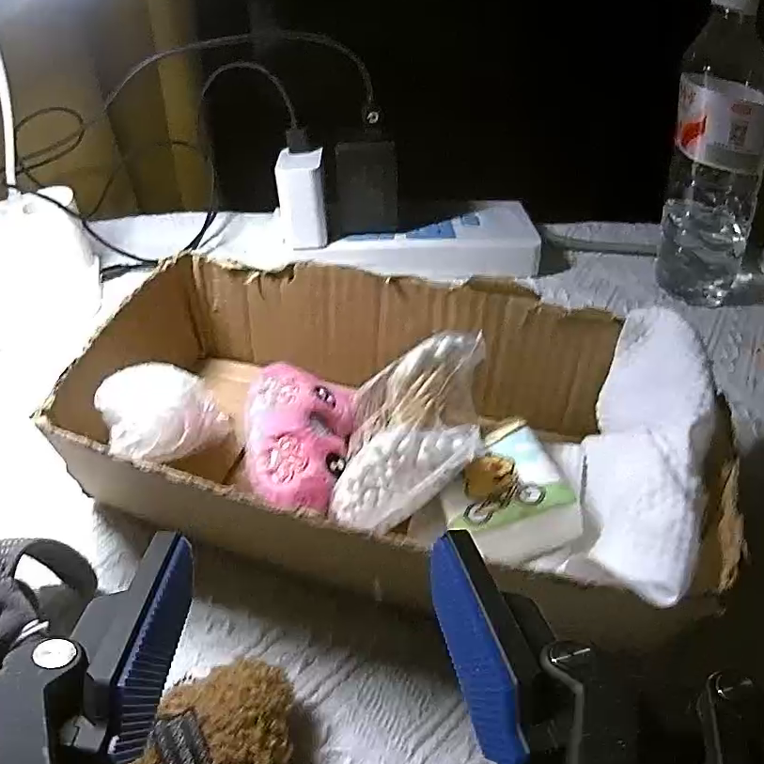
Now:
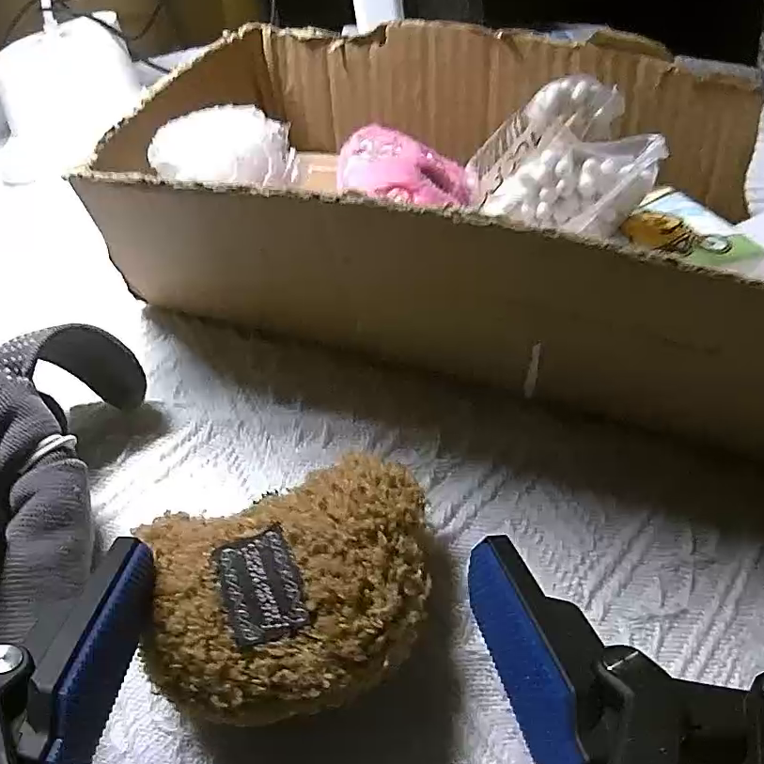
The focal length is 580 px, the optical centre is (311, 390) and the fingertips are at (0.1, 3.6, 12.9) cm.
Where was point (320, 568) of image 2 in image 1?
[220, 741]
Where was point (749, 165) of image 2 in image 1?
[602, 386]
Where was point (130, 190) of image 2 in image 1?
[81, 448]
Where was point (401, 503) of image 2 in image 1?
[275, 697]
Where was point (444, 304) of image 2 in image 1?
[306, 550]
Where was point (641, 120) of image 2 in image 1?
[506, 356]
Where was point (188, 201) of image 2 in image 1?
[124, 467]
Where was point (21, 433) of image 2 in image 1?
[8, 621]
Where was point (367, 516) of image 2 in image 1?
[251, 708]
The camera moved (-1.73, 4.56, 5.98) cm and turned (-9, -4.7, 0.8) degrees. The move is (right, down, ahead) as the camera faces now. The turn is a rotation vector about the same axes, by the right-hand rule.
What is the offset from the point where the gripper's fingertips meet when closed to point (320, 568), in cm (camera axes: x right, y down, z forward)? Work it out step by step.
Same point in image 1: (220, 741)
Lens distortion: too large to triangulate
Depth by eye ≈ 11.2 cm
Right of the camera ≈ 0.2 cm
Down from the camera ≈ 3.6 cm
From the fingertips = (right, down, depth) − fingertips = (0.2, 3.6, 11.2) − (0.1, 3.6, 12.9) = (0.1, 0.0, -1.7) cm
Between the fingers? yes
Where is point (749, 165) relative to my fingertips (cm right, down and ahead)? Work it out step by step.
Same point in image 1: (602, 386)
Lens distortion: too large to triangulate
Depth by eye ≈ 16.0 cm
Right of the camera ≈ 16.5 cm
Down from the camera ≈ -8.5 cm
From the fingertips = (right, down, depth) − fingertips = (16.5, -8.5, 16.0) − (0.1, 3.6, 12.9) = (16.4, -12.1, 3.1) cm
Between the fingers? no
